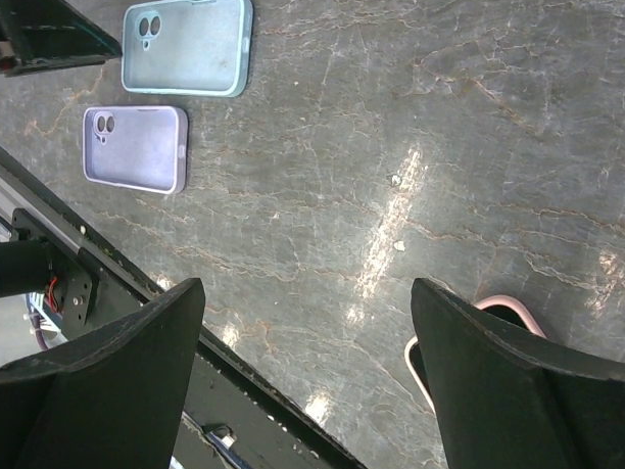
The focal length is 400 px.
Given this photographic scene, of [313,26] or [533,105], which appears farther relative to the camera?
[313,26]

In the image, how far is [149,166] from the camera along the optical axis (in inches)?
14.60

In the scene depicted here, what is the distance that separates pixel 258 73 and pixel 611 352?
28.1cm

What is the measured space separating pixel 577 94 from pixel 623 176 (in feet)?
0.149

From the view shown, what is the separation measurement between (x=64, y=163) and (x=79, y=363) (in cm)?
47.2

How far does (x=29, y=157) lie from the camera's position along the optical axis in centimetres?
51.0

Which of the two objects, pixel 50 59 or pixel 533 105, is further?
pixel 50 59

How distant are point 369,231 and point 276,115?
4.40 inches

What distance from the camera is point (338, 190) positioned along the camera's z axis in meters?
0.272

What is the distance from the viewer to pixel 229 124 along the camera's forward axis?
0.320 meters

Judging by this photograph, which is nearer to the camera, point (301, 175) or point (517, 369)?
point (517, 369)

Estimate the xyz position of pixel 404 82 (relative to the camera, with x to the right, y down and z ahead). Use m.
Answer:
(0.056, -0.093, 0.241)

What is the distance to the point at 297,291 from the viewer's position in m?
0.296

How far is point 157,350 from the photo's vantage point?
0.338 ft

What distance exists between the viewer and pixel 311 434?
0.985 ft

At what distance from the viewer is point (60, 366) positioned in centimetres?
7.2

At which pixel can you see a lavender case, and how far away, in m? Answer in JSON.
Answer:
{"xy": [134, 147], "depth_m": 0.383}

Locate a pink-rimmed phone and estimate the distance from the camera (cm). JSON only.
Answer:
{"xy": [412, 355], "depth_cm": 23.9}

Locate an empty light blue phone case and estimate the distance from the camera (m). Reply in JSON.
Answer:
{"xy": [187, 43], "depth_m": 0.339}

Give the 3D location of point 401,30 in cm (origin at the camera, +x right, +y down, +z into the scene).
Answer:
(5.4, -12.4, 24.0)
